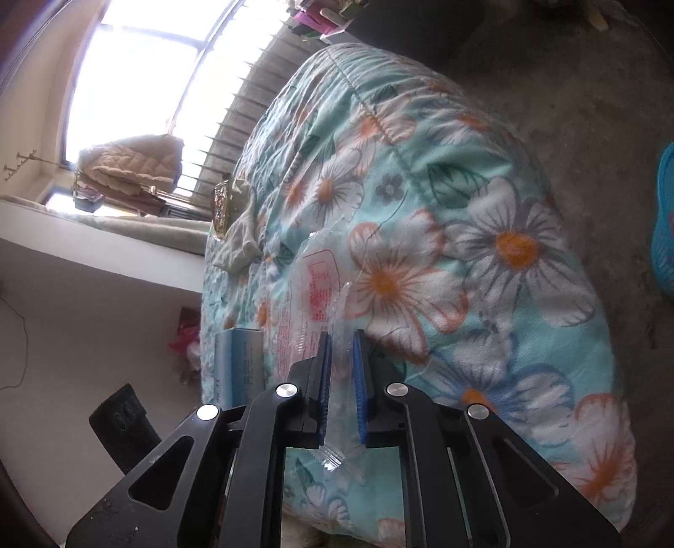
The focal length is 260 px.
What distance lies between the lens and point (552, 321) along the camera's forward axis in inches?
2.97

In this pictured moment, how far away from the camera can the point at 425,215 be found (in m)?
0.122

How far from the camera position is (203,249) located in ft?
4.891

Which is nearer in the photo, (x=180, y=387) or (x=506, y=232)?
(x=506, y=232)

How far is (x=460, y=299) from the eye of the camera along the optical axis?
10.3 cm

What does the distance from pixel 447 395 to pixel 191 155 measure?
2658mm

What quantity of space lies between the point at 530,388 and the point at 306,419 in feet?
0.276

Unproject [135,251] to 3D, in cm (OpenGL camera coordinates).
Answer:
(-123.0, 15.4, -115.6)

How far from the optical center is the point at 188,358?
131.2 centimetres

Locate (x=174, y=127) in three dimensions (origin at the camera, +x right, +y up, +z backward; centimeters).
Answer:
(-151.8, 134.5, -166.2)

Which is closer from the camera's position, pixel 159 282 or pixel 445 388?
pixel 445 388

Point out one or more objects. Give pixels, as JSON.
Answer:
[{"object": "blue basket", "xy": [664, 224]}]

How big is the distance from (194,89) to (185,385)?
7.713 feet

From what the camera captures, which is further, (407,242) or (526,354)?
(407,242)

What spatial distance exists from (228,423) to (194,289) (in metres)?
1.487

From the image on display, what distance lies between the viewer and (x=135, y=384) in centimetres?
126.0

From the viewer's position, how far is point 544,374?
72 millimetres

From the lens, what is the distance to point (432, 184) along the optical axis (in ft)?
0.404
